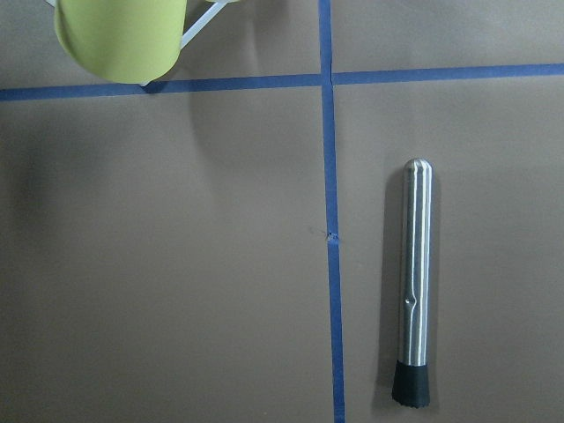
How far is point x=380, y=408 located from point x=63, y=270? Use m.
Approximately 0.307 meters.
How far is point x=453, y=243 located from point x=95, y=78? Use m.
Approximately 0.335 meters.
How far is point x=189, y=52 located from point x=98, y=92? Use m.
Approximately 0.083 meters.
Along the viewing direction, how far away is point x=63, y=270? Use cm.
Approximately 35.5 centimeters.
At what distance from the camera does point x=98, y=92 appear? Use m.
Approximately 0.341 meters.
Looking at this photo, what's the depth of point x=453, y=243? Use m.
Approximately 0.358 meters.
